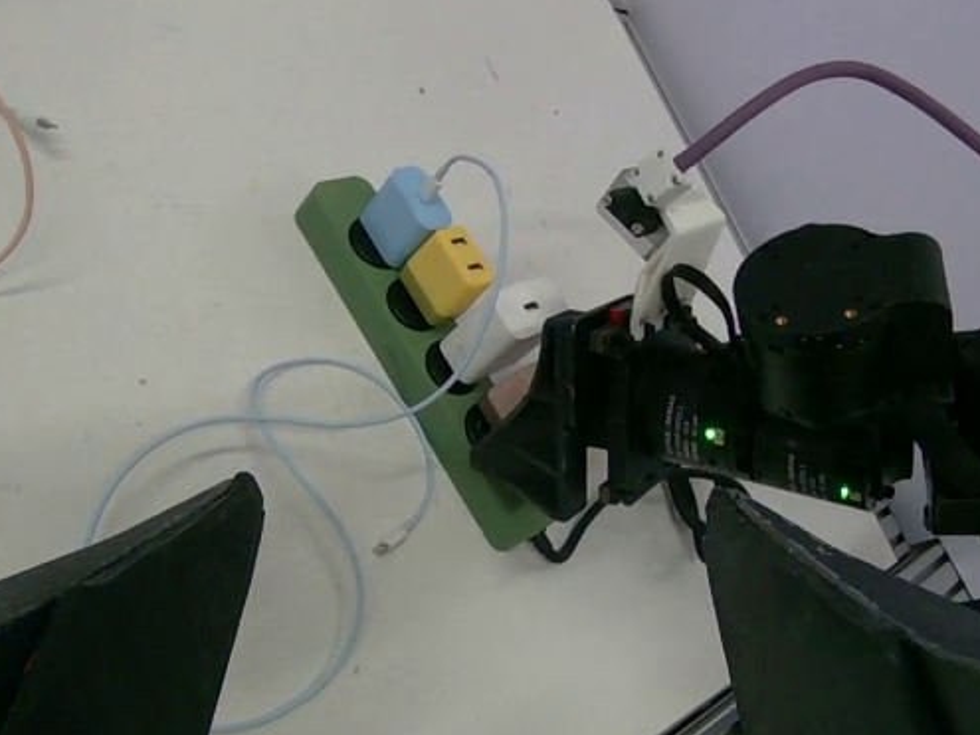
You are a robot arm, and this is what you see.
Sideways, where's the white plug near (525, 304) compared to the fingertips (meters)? right 0.010m
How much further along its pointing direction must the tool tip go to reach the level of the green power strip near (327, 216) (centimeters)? around 30.0cm
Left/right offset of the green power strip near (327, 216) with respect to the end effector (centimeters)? left 10.8cm
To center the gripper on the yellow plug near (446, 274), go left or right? left
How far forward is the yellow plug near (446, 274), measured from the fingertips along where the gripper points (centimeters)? around 25.7cm
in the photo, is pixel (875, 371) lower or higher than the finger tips higher
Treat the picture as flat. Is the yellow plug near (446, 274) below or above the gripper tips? above
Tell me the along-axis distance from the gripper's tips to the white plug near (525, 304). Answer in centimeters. around 24.0cm
